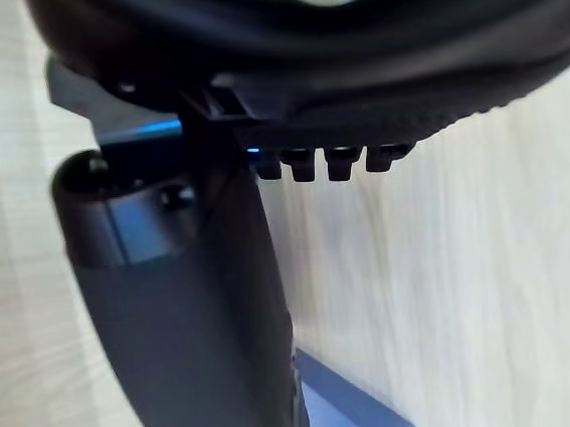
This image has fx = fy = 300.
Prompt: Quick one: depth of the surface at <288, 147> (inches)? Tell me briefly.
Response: Close to 3.0 in.

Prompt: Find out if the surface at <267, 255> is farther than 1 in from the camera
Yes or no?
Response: Yes.

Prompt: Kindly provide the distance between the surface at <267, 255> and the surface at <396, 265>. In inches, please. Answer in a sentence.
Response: It comes to 8.3 in.

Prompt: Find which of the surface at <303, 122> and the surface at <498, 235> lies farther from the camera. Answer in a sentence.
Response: I think the surface at <498, 235>.

